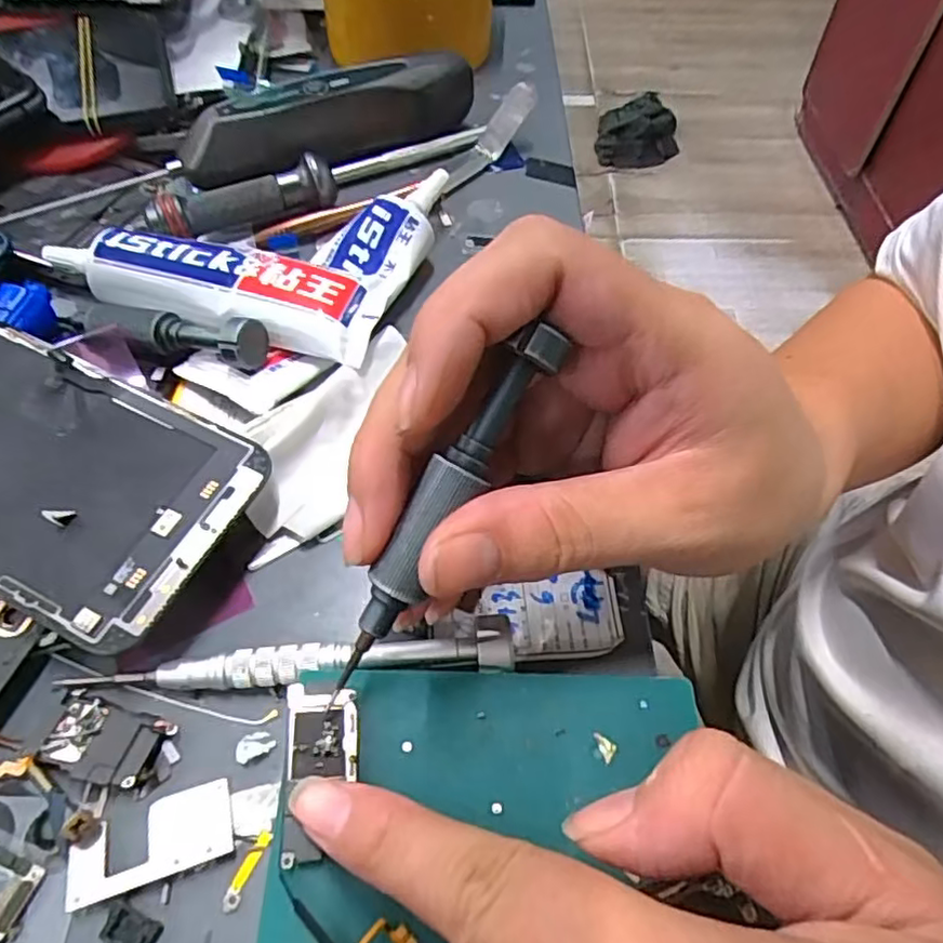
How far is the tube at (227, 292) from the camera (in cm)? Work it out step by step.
Opposite edges: (42, 247), (370, 333)
Actual size ≈ 12.7 cm
Apparent size = sqrt((370 - 42)^2 + (333 - 247)^2) = 339 px
Focal length ≈ 680 px
Depth = focal length * actual size / apparent size = 680 * 12.7 / 339 = 25.5 cm
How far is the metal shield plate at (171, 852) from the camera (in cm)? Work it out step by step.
Opposite edges: (66, 876), (232, 815)
Actual size ≈ 4.5 cm
Apparent size = sqrt((232 - 66)^2 + (876 - 815)^2) = 177 px
Depth = focal length * actual size / apparent size = 680 * 4.5 / 177 = 17.3 cm
